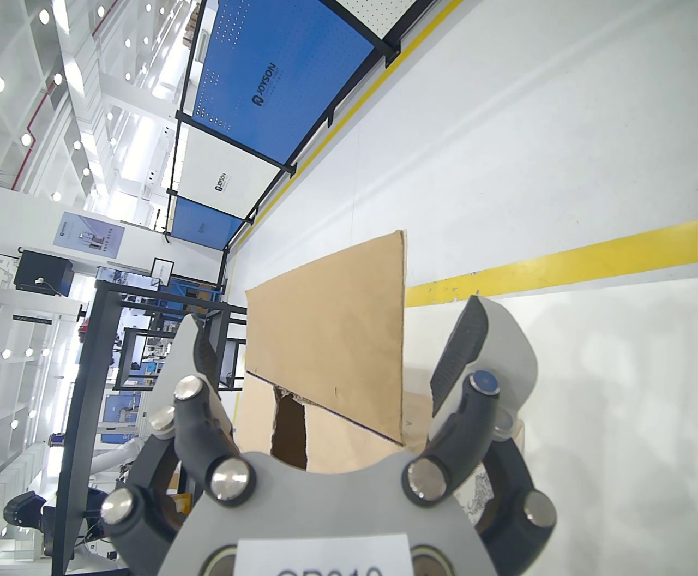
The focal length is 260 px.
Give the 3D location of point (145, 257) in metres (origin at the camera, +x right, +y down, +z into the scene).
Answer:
(-2.327, -0.388, 3.117)

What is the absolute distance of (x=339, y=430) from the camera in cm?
18.6

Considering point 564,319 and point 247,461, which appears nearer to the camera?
point 247,461

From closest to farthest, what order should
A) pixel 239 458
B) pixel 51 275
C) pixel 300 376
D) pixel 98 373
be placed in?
pixel 239 458 < pixel 300 376 < pixel 98 373 < pixel 51 275

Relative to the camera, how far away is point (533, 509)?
0.201 feet

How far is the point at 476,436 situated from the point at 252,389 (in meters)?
0.330

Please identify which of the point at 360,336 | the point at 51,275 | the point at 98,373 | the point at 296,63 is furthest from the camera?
the point at 51,275

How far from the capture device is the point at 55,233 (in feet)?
8.699

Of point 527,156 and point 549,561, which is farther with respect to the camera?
point 527,156

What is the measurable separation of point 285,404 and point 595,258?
0.819m

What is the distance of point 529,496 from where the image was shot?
2.51 inches

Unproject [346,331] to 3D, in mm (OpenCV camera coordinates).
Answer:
(4, 29, 182)

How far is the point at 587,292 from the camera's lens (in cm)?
20.3

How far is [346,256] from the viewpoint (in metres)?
0.187

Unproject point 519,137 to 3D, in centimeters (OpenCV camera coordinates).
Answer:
(64.4, -54.8, 89.2)

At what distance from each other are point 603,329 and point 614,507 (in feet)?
0.411

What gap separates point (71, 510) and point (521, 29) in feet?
7.288

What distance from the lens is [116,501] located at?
59 millimetres

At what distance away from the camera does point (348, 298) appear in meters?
0.183

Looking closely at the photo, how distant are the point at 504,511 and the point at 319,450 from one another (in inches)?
6.49

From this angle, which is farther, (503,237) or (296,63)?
(296,63)

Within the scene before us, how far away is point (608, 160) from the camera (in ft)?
2.192

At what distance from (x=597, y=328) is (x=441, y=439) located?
0.217 meters
